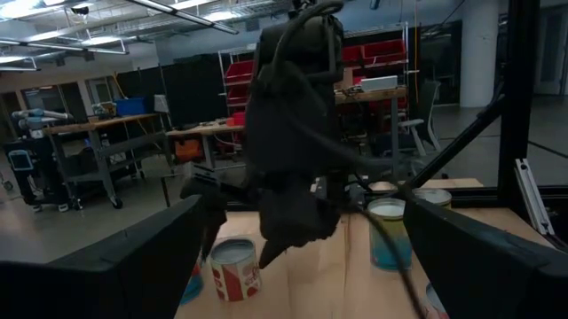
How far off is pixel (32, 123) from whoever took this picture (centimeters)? 310.0 cm
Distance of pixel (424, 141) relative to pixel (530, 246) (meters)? 3.032 m
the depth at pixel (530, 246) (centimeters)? 6.8 cm
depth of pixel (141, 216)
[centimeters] 288.4 cm
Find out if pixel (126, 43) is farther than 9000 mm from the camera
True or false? False
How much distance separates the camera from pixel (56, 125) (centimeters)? 323.7 cm
